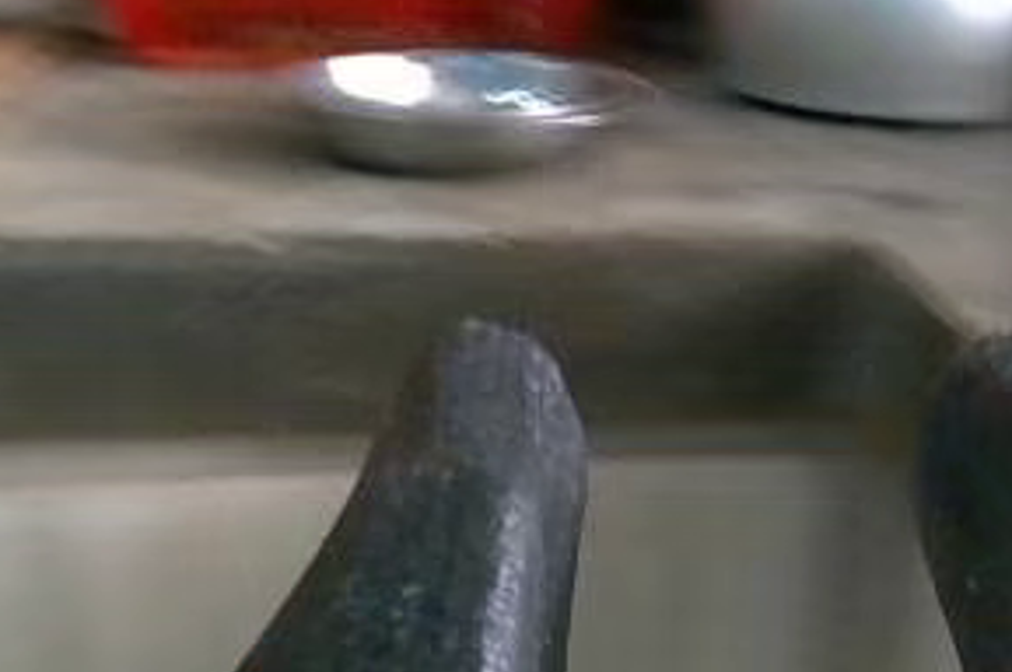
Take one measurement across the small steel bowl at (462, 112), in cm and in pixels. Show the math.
Actual size ≈ 13.6 cm
Edges: (306, 112), (628, 112)
Size in the image = 628 - 306 = 322 px
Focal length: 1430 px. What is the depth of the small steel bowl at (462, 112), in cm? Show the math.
Depth = focal length × actual size / size in the image = 1430 × 13.6 / 322 = 60.4 cm
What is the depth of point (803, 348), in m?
0.548
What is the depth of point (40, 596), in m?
0.533
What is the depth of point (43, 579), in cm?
53.1
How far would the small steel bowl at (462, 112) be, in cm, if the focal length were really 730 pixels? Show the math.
Depth = focal length × actual size / size in the image = 730 × 13.6 / 322 = 30.8 cm
